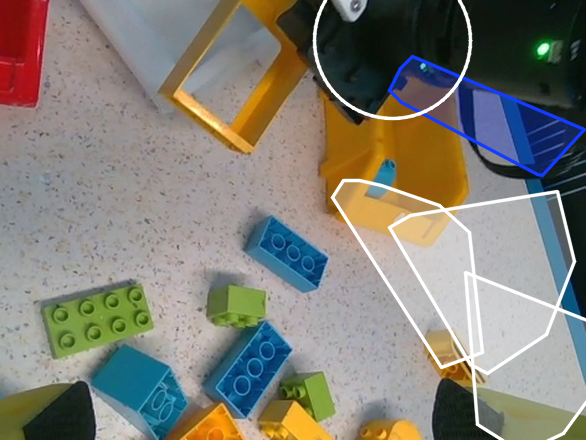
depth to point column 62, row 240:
303 mm
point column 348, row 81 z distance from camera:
252 mm
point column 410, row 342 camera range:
470 mm
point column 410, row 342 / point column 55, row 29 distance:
406 mm
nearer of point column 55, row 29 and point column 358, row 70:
Point column 358, row 70
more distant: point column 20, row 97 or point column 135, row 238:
Point column 135, row 238
